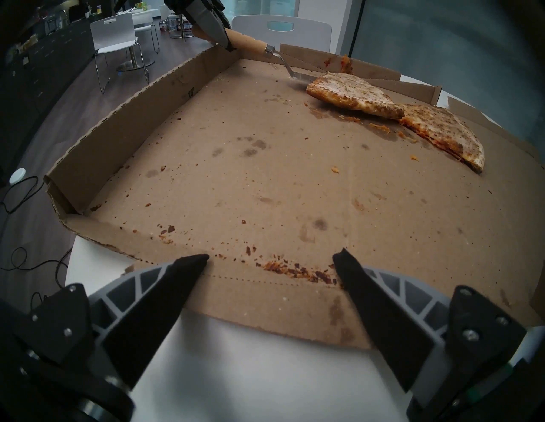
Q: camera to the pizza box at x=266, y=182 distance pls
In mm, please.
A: approximately 178mm
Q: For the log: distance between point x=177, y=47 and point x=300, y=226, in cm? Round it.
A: approximately 469cm
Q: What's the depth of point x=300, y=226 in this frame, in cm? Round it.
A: approximately 15cm
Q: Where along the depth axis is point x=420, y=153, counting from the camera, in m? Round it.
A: approximately 0.24m
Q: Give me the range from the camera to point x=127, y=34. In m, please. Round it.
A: approximately 1.82m
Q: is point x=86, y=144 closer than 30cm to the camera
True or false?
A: true
